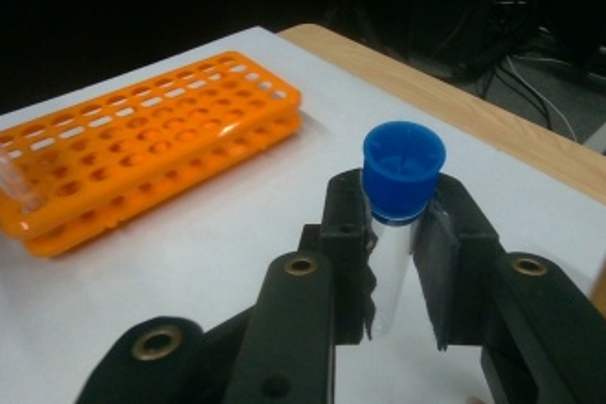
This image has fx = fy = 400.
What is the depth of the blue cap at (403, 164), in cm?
7.7
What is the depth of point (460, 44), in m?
1.529
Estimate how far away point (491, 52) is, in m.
1.674
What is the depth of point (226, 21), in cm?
126.3
